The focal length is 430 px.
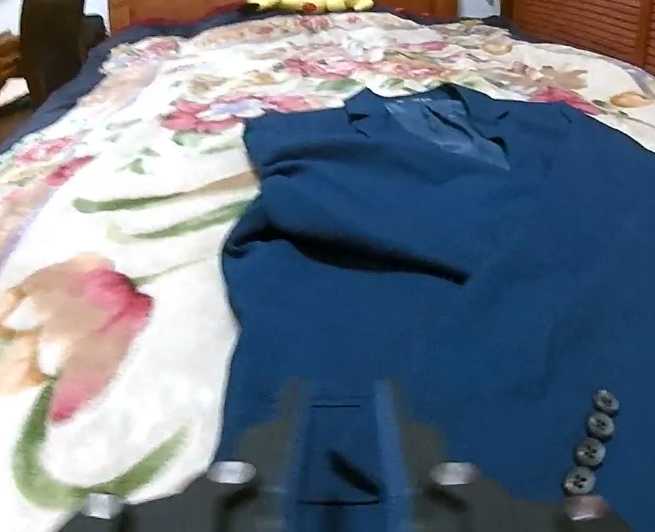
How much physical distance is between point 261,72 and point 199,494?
2.644ft

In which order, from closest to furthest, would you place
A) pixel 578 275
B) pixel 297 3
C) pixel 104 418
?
pixel 104 418, pixel 578 275, pixel 297 3

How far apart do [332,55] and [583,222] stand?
741mm

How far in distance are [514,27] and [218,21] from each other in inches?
38.65

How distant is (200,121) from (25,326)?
0.368 metres

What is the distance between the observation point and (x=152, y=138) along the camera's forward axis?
48.2cm

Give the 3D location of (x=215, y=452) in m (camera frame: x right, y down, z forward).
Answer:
(-0.047, 0.076, 0.163)

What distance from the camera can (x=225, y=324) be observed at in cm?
23.5

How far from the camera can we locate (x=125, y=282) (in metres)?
0.267

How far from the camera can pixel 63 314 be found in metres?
0.243

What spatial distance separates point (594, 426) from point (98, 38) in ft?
5.635

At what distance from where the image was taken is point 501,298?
0.224 metres

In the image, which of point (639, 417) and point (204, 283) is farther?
point (204, 283)

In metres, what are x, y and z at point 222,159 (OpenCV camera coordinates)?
(-0.105, -0.106, 0.415)

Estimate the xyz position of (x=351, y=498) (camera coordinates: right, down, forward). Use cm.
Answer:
(0.8, 8.4, 14.2)

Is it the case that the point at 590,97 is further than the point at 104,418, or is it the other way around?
the point at 590,97

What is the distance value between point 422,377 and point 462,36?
1.175m

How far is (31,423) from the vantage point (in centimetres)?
17.7

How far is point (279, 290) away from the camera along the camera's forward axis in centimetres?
23.9

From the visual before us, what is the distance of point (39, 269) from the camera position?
0.937ft

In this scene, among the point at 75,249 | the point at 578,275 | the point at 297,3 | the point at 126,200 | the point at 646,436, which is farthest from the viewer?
the point at 297,3

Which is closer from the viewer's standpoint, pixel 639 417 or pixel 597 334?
pixel 639 417

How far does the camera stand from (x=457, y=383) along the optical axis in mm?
182
